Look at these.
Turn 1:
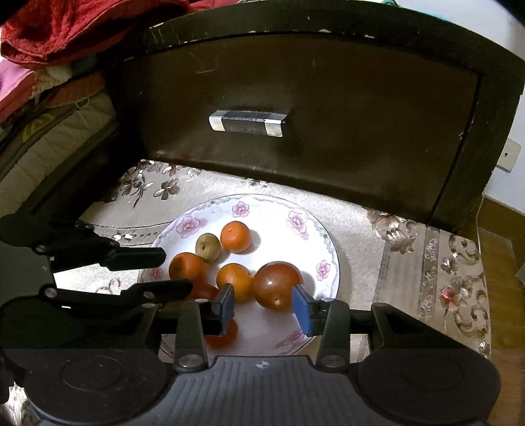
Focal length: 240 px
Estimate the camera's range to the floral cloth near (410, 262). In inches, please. 8.5
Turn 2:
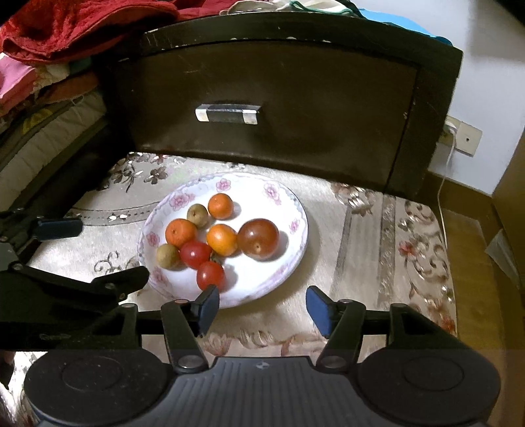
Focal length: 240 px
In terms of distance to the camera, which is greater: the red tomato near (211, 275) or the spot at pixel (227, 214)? spot at pixel (227, 214)
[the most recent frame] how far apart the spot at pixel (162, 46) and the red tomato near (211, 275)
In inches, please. 12.0
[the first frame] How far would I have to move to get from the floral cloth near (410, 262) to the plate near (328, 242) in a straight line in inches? 3.8
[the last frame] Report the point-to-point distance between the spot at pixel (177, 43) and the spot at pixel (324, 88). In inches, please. 7.8
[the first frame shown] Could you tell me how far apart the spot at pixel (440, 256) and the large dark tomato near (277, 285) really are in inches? 7.2
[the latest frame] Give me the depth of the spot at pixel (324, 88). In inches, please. 9.2
